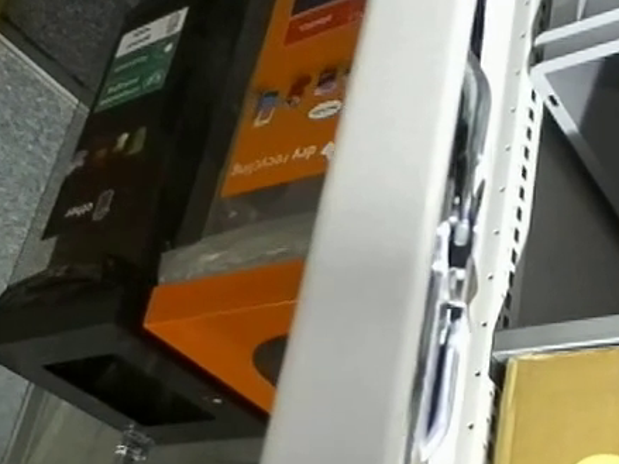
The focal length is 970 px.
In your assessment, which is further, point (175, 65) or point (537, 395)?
point (175, 65)

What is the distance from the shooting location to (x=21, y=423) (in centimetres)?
158.1

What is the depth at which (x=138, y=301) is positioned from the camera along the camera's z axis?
1.095 meters

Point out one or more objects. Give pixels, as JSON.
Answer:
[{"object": "cabinet door", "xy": [339, 391]}]

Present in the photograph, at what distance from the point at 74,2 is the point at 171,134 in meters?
0.557

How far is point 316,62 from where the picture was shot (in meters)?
1.147

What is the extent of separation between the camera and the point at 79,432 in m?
1.510

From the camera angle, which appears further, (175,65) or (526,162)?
(175,65)

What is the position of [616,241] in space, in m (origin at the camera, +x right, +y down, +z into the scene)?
(0.376, 0.014, 1.190)

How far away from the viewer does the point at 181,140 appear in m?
1.216

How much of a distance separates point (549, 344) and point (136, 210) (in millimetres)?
563

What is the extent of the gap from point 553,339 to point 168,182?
54.1 centimetres

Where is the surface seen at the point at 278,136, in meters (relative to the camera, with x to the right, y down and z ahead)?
(-0.035, -0.106, 1.105)

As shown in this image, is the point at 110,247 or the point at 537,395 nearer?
the point at 537,395

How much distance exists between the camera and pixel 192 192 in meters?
1.146

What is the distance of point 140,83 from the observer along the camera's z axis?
4.449 ft

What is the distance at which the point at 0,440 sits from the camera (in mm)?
1557

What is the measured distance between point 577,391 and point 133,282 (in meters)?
0.529
